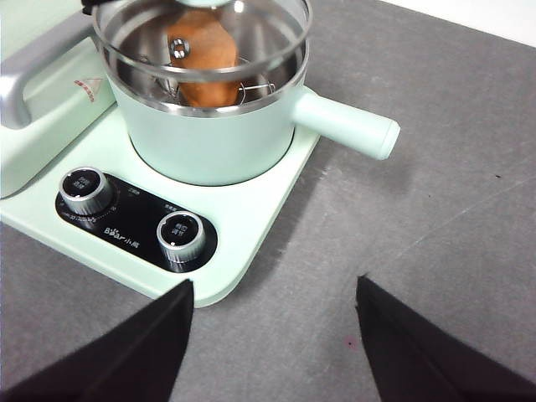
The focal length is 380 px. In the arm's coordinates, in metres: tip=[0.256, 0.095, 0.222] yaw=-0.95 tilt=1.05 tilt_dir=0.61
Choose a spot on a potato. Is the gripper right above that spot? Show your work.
Potato: at (205, 59)
Spot straight below the gripper: below the image
Gap right in the image ~ -0.051 m
Gap up in the image ~ 0.195 m
Image right, in the arm's axes = (cos(yaw), sin(yaw)) = (cos(-0.95), sin(-0.95)) = (0.582, -0.813)
Image up, in the arm's axes = (-sin(yaw), cos(yaw)) = (0.813, 0.582)
Move = gap right * image right + gap up * image up = -0.051 * (0.582, -0.813) + 0.195 * (0.813, 0.582) = (0.129, 0.155) m
Goal = tip + move = (0.256, 0.095) + (0.129, 0.155) = (0.385, 0.250) m
Distance to move = sqrt(0.129**2 + 0.155**2) = 0.202 m
Lined up (within 0.02 m)? 0.202 >= 0.02, so no
